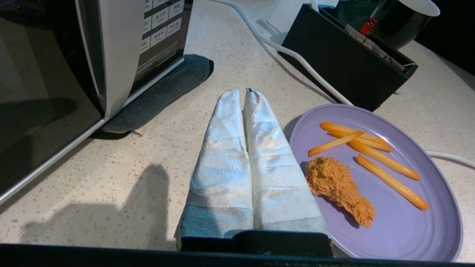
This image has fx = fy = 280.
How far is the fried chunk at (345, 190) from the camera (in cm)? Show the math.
True size ≈ 8.3 cm
Edges: (306, 164), (375, 210)
Size in the image = √((375 - 306)² + (210 - 164)²) = 83 px
Depth = focal length × true size / size in the image = 280 × 8.3 / 83 = 28.0 cm
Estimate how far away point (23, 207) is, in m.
0.232
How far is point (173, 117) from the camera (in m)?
0.326
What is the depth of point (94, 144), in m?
0.283
